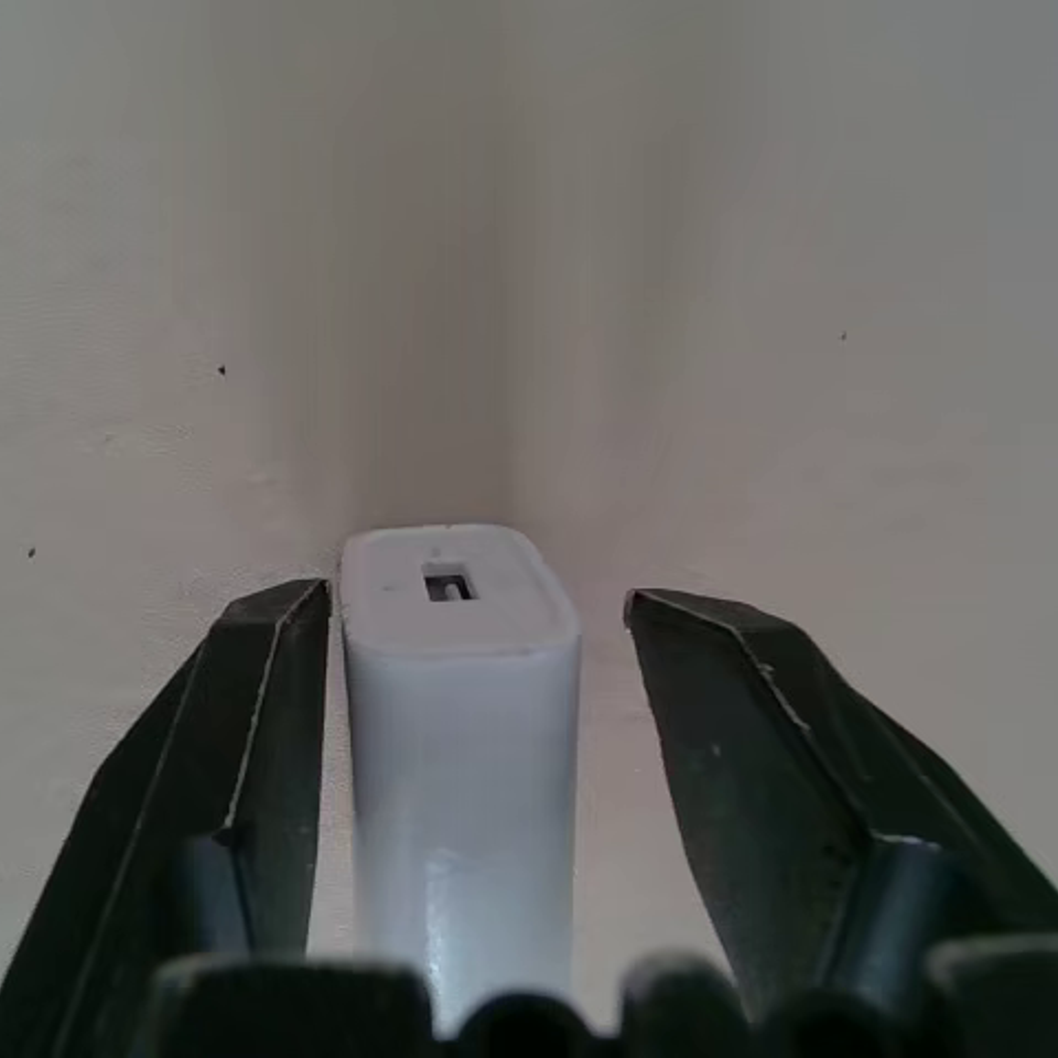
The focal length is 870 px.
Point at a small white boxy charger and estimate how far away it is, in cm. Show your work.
Pixel: (459, 622)
Endpoints: (355, 782), (573, 770)
Apparent size = √((573 − 355)² + (782 − 770)²) = 218 px
Actual size ≈ 2.3 cm
Depth = focal length × actual size / apparent size = 870 × 2.3 / 218 = 9.2 cm
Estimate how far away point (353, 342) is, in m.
0.112
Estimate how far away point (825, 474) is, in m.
0.125
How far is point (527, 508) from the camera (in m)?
0.121
